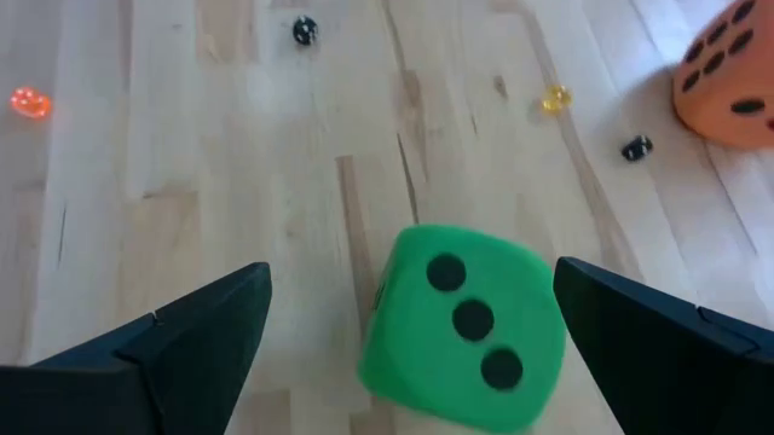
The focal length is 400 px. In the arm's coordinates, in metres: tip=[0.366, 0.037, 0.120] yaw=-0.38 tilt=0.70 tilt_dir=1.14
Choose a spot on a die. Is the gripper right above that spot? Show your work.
Die: pixel (463, 326)
Where the gripper would land: (406, 305)
Offset right in the image ≈ 0.023 m
Offset up in the image ≈ -0.008 m
Image right, in the arm's axes = (cos(yaw), sin(yaw)) = (cos(-0.38), sin(-0.38)) = (0.929, -0.371)
Image up, in the arm's axes = (-sin(yaw), cos(yaw)) = (0.371, 0.929)
Move = offset right * image right + offset up * image up = 0.023 * (0.929, -0.371) + (-0.008) * (0.371, 0.929) = (0.018, -0.016) m
New position = tip + move = (0.366, 0.037) + (0.018, -0.016) = (0.384, 0.021) m
Length of the move = sqrt(0.018^2 + (-0.016)^2) = 0.024 m
Lined up (within 0.02 m)? 0.024 >= 0.02, so no
